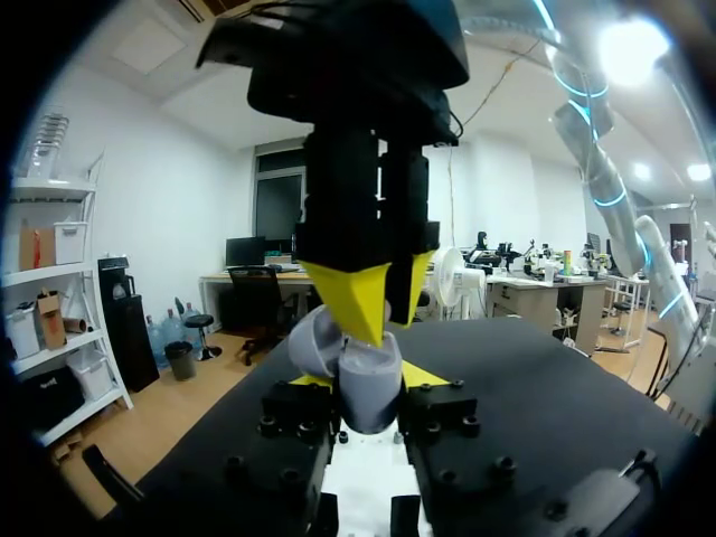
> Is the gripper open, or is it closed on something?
Closed on a grey object
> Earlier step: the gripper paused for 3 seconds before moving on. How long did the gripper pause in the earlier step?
3 seconds
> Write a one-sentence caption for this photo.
Yellow-tipped gripper fingers hold a small grey object above a dark table in a bright lab room.
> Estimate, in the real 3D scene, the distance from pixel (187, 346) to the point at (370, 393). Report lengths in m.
2.09 metres
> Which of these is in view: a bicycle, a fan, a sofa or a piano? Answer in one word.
Fan
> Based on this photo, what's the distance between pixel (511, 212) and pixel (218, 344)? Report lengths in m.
3.73 metres
